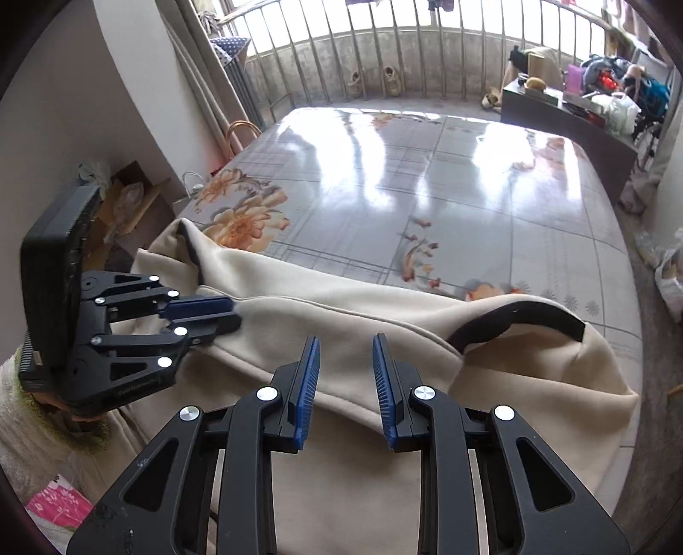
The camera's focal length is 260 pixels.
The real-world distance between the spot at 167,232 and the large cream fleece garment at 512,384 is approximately 14 in.
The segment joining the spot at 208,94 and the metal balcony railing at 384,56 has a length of 50 in.
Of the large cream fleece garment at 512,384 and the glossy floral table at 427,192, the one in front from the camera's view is the large cream fleece garment.
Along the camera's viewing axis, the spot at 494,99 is 50 in out.
